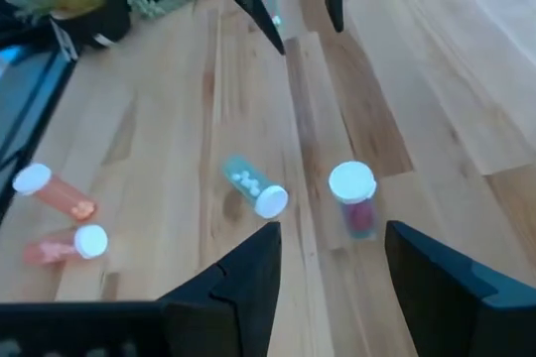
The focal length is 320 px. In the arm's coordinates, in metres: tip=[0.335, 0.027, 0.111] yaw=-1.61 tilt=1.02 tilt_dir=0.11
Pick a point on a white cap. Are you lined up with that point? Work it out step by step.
White cap: at (351, 178)
Where the gripper would land if lowered vertically: (368, 319)
Offset right in the picture ≈ 0.002 m
Offset up in the picture ≈ 0.063 m
Picture right, in the arm's axes = (cos(yaw), sin(yaw)) = (cos(-1.61), sin(-1.61)) = (-0.039, -0.999)
Picture up, in the arm's axes = (-sin(yaw), cos(yaw)) = (0.999, -0.039)
Move = offset right · picture right + offset up · picture up = 0.002 · (-0.039, -0.999) + 0.063 · (0.999, -0.039) = (0.063, -0.004) m
New position = tip + move = (0.335, 0.027) + (0.063, -0.004) = (0.398, 0.023) m
Distance to move = √(0.063² + (-0.004)²) = 0.063 m
Lined up (within 0.02 m)? 0.063 ≥ 0.02, so no
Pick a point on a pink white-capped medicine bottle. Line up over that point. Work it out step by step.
Pink white-capped medicine bottle: at (79, 242)
Where the gripper would land if lowered vertically: (368, 319)
Offset right in the picture ≈ -0.229 m
Offset up in the picture ≈ 0.065 m
Picture right, in the arm's axes = (cos(yaw), sin(yaw)) = (cos(-1.61), sin(-1.61)) = (-0.039, -0.999)
Picture up, in the arm's axes = (-sin(yaw), cos(yaw)) = (0.999, -0.039)
Move = offset right · picture right + offset up · picture up = -0.229 · (-0.039, -0.999) + 0.065 · (0.999, -0.039) = (0.074, 0.226) m
New position = tip + move = (0.335, 0.027) + (0.074, 0.226) = (0.409, 0.253) m
Distance to move = √(0.074² + 0.226²) = 0.238 m
Lined up already (within 0.02 m)? 0.238 ≥ 0.02, so no
